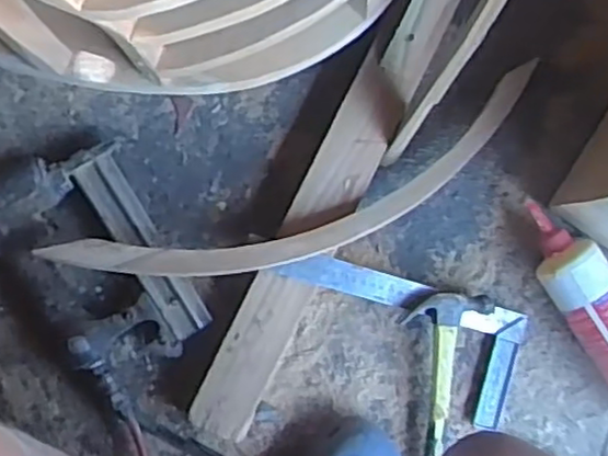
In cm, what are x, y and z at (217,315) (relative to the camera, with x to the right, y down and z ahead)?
(-8.3, 8.4, 73.3)

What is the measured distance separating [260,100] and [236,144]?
5.1 centimetres

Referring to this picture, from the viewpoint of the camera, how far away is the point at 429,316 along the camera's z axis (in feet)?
2.393

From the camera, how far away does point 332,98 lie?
2.392ft

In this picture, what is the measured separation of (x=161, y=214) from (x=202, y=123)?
0.099m

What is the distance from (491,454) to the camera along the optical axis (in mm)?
359

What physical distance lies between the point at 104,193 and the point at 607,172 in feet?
1.514

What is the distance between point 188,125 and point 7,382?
30.3 cm

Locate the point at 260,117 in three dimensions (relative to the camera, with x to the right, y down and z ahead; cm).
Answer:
(-4.4, -11.1, 76.6)

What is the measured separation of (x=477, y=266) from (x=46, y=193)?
42.0 centimetres

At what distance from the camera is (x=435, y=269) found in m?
0.764

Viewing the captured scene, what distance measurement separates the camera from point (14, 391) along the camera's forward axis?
74.2cm

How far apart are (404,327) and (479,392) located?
10.0 centimetres

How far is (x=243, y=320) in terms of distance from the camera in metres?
0.721

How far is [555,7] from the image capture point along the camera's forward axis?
80.1 centimetres

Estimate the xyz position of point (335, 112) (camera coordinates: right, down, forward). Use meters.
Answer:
(0.031, -0.111, 0.729)

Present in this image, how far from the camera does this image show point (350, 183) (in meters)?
0.726

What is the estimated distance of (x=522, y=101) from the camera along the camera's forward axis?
2.418ft
